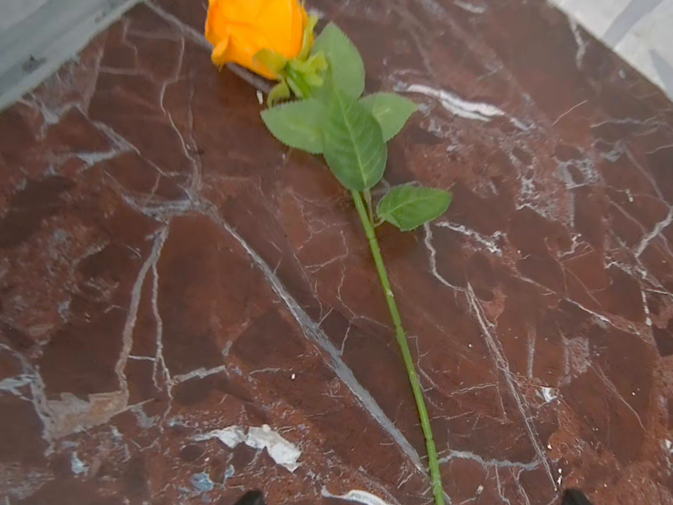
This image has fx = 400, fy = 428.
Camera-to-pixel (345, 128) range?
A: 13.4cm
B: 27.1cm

B

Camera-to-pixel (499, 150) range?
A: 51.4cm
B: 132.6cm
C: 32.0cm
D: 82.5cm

C

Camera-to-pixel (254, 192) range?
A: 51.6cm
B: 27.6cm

B

